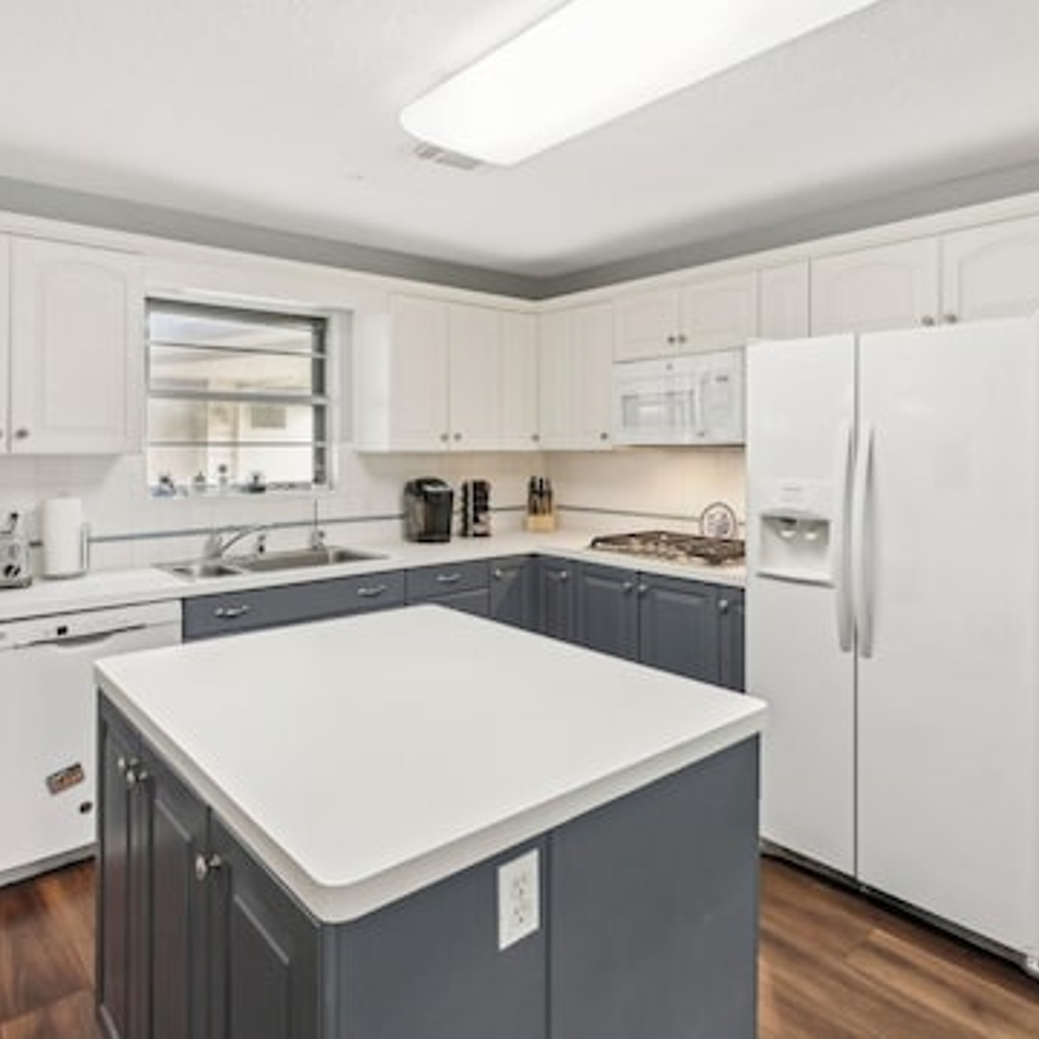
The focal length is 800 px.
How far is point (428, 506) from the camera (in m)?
4.066
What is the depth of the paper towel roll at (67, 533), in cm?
293.9
